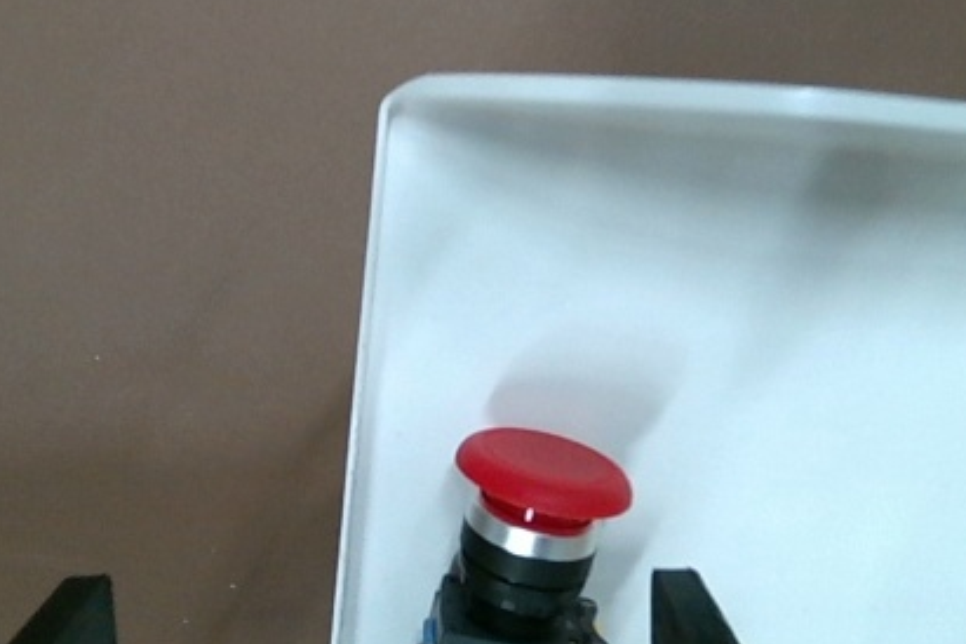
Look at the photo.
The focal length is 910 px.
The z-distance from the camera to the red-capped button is 19.6 cm.
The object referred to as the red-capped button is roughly 3.9 cm long.
